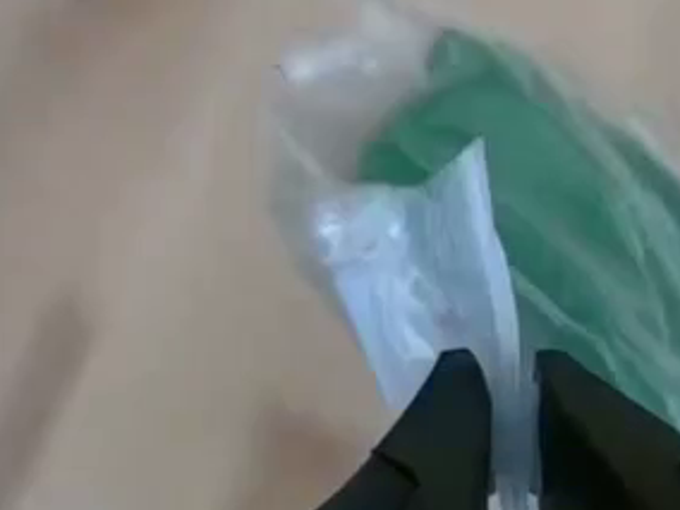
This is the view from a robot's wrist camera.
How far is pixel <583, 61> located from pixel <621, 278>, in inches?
2.6 inches
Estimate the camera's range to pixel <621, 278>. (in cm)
17.2 centimetres
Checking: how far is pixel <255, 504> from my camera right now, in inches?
6.5 inches
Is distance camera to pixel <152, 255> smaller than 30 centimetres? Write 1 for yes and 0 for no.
1
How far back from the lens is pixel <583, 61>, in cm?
20.4 centimetres
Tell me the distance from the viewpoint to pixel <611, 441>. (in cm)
7.4 centimetres
